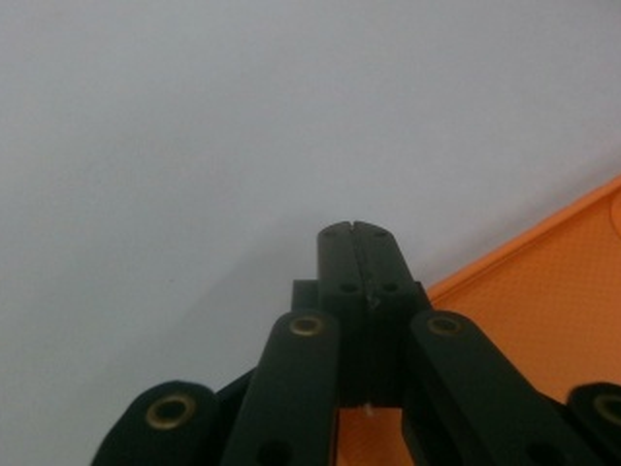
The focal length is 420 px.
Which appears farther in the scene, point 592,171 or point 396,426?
point 592,171

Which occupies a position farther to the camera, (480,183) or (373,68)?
(373,68)

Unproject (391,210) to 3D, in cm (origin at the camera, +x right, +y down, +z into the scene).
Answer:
(2.4, -0.7, 12.7)

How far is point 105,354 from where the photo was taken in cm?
10.3

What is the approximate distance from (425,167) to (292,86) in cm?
5.5

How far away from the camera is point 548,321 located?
0.345 feet

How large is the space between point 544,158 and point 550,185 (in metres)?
0.011

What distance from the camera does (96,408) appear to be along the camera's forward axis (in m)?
0.098

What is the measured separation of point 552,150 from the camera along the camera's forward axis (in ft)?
0.463

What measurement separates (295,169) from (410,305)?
73 millimetres

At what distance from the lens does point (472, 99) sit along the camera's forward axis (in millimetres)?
150

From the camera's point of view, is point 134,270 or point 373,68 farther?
point 373,68

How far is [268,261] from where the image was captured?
0.117m

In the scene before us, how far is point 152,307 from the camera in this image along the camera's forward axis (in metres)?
0.110

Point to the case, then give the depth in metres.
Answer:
(581,292), 0.110 metres

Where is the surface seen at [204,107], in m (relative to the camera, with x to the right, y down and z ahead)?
(-0.036, -0.042, 0.142)

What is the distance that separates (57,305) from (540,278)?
0.416 ft

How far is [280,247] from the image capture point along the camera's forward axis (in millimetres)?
119
